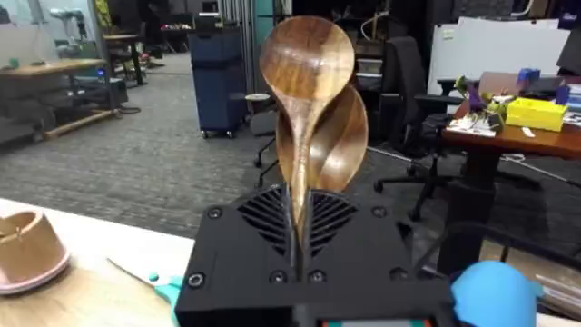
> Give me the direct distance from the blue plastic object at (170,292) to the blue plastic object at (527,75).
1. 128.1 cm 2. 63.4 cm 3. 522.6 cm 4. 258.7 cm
4. 258.7 cm
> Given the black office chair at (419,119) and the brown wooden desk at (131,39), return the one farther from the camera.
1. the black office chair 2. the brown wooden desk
2. the brown wooden desk
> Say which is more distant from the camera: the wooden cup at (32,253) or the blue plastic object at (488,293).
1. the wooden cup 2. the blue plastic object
1. the wooden cup
